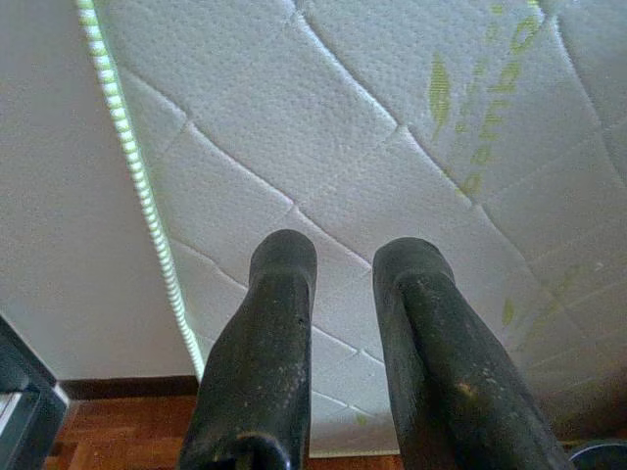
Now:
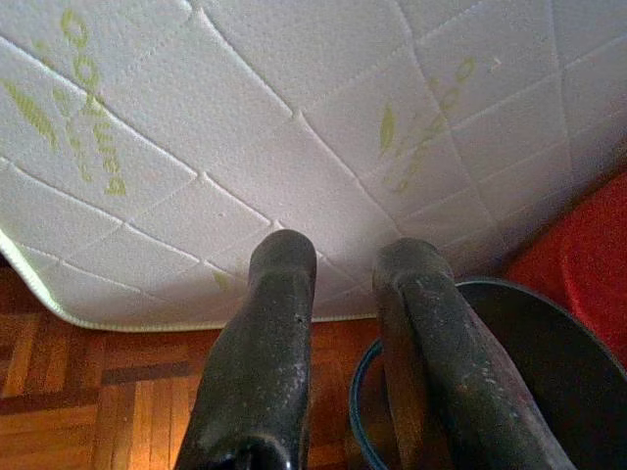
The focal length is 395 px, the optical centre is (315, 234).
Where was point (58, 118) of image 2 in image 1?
hidden
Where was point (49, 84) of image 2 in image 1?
hidden
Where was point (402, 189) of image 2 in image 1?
[524, 356]
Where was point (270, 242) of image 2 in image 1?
on the gripper
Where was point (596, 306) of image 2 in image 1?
out of view
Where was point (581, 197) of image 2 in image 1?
out of view
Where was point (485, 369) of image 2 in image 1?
on the gripper
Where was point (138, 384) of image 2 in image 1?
out of view
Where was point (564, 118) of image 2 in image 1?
out of view
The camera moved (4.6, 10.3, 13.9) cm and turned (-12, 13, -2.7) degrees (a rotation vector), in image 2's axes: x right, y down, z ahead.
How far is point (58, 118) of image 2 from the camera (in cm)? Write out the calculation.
Same point in image 1: hidden, so can't triangulate
Depth by eye ≈ 28.7 cm
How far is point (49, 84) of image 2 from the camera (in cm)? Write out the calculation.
Same point in image 1: hidden, so can't triangulate
Depth by eye ≈ 26.5 cm
